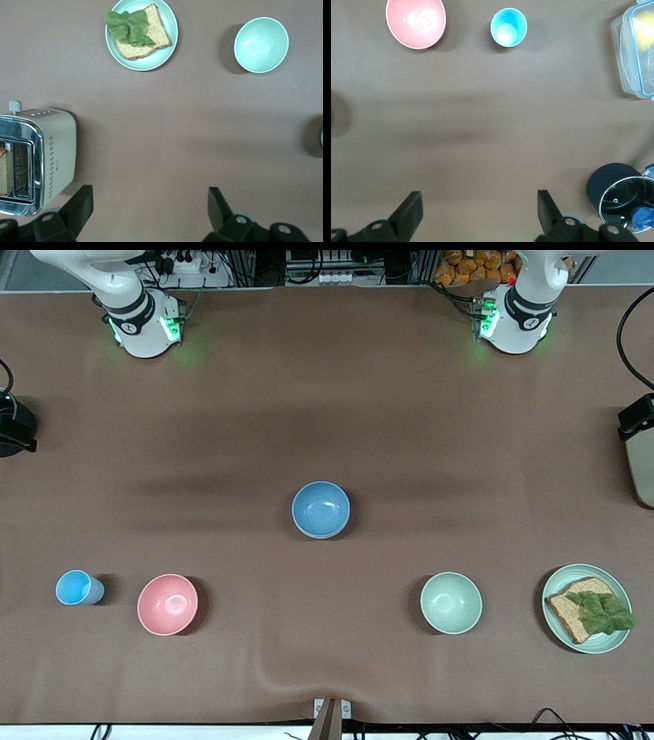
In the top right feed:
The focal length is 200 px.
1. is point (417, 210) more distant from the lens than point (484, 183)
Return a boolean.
false
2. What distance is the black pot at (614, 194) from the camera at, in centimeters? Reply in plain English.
It's about 54.7cm away.
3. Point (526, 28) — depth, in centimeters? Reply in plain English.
Point (526, 28) sits about 48.7cm away.
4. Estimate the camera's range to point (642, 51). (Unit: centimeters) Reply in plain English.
About 44.7cm from the camera.
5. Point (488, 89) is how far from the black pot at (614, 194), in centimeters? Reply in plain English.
Around 45.9cm, point to point.
